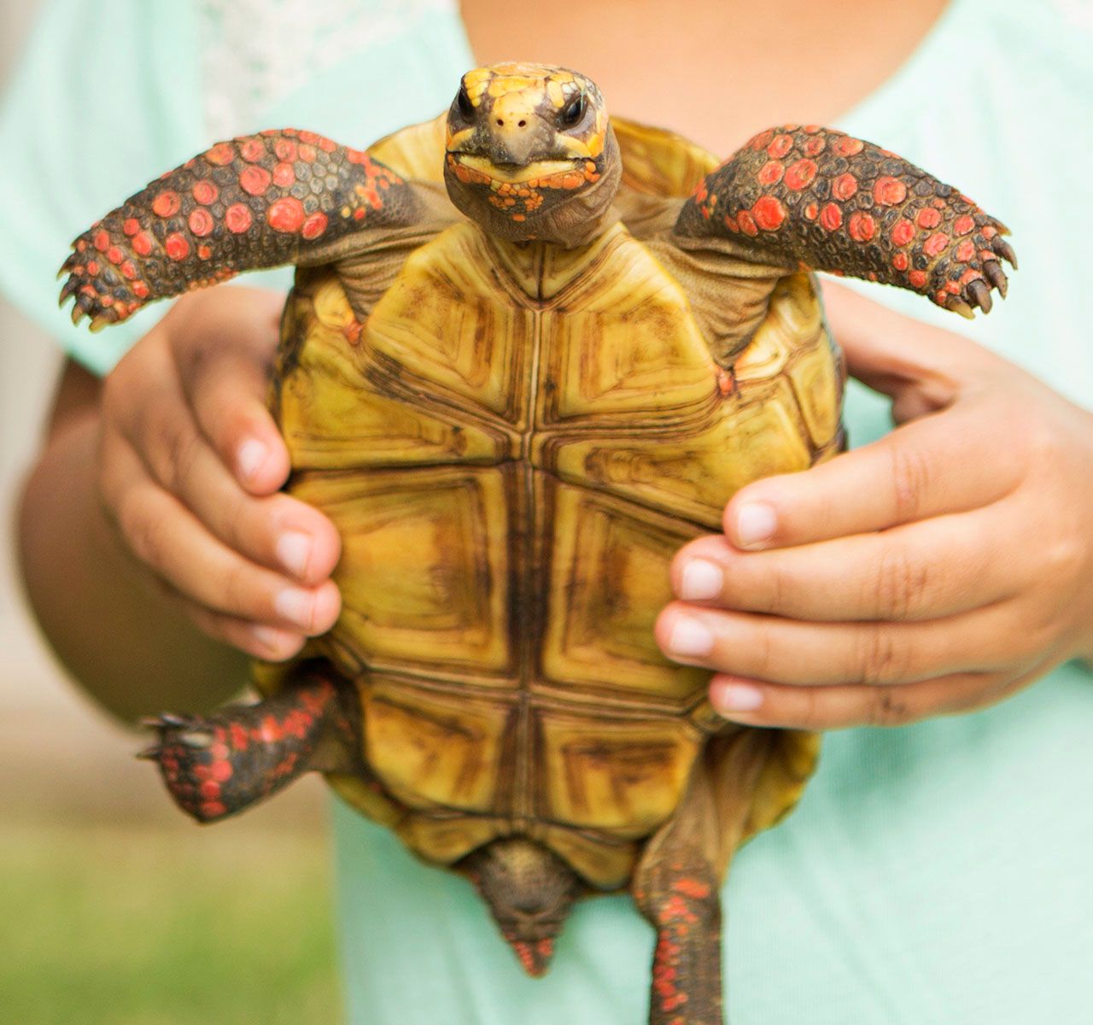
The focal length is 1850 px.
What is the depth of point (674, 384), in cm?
32.7
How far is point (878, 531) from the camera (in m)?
0.333
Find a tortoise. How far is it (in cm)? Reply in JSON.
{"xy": [534, 470], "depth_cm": 34.3}
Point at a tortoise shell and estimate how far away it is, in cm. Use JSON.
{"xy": [540, 516], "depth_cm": 34.9}
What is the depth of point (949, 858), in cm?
36.6
